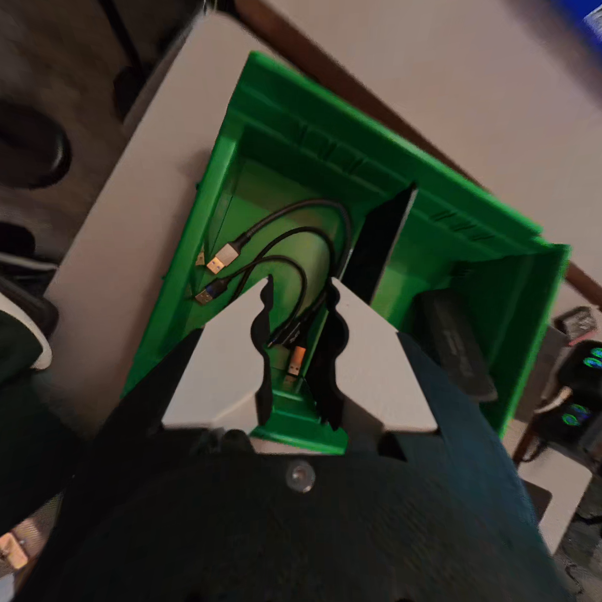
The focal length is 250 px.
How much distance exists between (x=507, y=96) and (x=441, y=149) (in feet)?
0.37

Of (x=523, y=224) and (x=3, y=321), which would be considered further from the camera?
(x=523, y=224)

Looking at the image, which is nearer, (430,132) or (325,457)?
(325,457)

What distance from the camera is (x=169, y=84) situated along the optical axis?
0.22m

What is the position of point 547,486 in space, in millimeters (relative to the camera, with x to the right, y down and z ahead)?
(371, 279, 380)

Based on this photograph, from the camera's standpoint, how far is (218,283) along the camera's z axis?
232 mm

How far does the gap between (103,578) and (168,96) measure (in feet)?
0.98

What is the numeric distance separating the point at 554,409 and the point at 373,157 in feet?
1.43

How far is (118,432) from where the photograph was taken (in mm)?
61

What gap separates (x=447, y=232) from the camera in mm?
242

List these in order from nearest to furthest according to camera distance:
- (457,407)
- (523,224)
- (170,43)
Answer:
(457,407), (523,224), (170,43)

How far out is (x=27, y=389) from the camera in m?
0.18

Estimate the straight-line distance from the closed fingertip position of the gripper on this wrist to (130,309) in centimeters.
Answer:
17.1

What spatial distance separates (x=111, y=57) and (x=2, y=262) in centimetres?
89.0

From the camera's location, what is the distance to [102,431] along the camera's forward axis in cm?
6.1

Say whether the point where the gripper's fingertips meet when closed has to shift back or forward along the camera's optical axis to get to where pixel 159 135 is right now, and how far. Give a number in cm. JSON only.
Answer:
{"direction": "forward", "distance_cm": 6.8}

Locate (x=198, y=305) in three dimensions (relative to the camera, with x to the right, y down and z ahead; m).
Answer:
(-0.097, 0.004, 0.239)

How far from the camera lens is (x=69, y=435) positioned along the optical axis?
7.58 inches

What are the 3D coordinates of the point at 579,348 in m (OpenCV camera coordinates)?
(0.396, 0.068, 0.359)

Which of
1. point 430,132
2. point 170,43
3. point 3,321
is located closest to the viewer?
point 3,321

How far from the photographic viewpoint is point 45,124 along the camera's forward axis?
0.74m

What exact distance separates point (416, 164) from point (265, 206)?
13.4 centimetres

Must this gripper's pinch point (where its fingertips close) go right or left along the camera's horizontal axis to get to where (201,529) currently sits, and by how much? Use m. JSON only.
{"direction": "left", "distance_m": 0.017}

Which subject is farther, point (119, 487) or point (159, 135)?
point (159, 135)

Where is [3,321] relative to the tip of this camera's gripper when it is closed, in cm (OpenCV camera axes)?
(-19.5, 2.8, 1.3)

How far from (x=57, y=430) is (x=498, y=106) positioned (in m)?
0.53

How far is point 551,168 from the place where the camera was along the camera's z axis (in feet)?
1.05
